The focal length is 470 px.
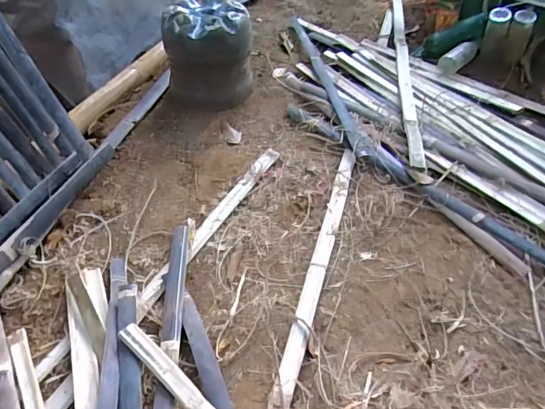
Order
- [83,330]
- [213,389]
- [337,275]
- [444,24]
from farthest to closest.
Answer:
[444,24]
[337,275]
[83,330]
[213,389]

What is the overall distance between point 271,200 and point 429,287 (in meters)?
0.400

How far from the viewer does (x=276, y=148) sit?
4.018ft

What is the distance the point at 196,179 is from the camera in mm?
1150

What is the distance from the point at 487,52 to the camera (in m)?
1.401

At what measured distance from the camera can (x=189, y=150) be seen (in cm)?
122.4

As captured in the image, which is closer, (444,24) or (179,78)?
(179,78)

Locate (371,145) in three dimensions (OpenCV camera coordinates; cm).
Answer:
(24.3, -14.5, 114.8)

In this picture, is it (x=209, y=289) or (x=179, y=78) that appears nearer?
(x=209, y=289)

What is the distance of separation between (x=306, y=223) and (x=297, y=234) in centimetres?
4.4

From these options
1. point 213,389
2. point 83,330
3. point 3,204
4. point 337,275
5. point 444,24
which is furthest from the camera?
point 444,24

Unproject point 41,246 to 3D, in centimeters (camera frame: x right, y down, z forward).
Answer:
(-49.4, 8.9, 100.0)

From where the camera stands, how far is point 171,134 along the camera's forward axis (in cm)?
126.2

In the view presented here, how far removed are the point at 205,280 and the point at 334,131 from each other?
21.00 inches

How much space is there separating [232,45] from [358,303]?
29.50 inches

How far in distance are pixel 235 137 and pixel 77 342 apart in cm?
65.7

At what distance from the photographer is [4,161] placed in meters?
1.024

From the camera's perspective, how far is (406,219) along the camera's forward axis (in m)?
1.030

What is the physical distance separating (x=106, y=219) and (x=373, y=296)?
60.2 centimetres

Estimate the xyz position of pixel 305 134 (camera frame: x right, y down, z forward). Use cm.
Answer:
(8.9, -18.8, 125.2)

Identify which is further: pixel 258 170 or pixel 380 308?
pixel 258 170

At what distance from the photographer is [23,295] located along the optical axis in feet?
3.006

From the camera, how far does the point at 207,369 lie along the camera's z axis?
756 millimetres
